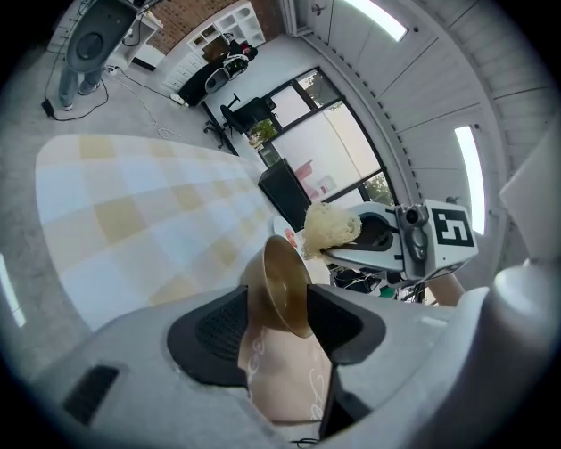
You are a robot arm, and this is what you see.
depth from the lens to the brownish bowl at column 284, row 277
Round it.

Roughly 19 cm from the viewpoint.

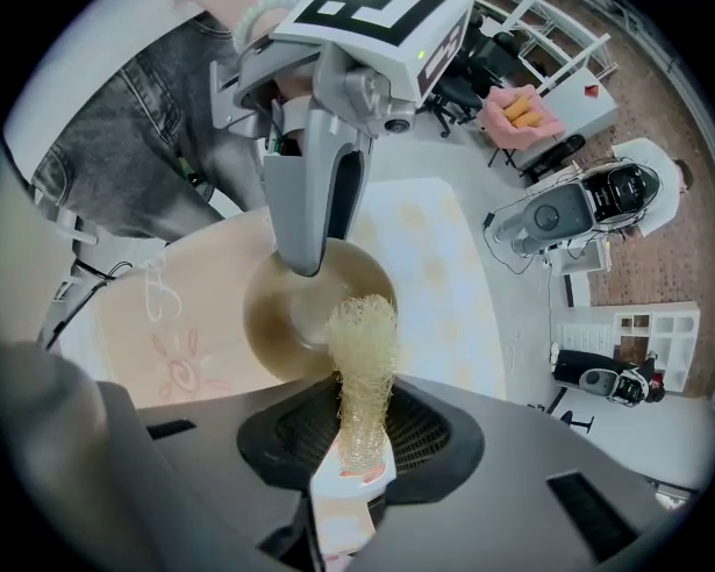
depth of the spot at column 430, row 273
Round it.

Roughly 20 cm from the viewpoint.

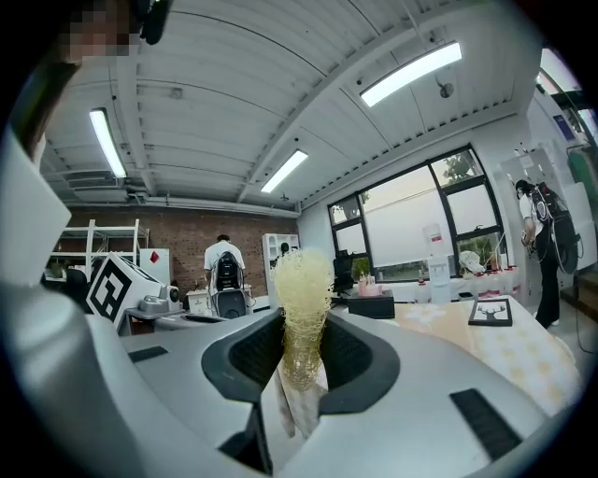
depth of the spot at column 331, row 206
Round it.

Roughly 389 cm from the viewpoint.

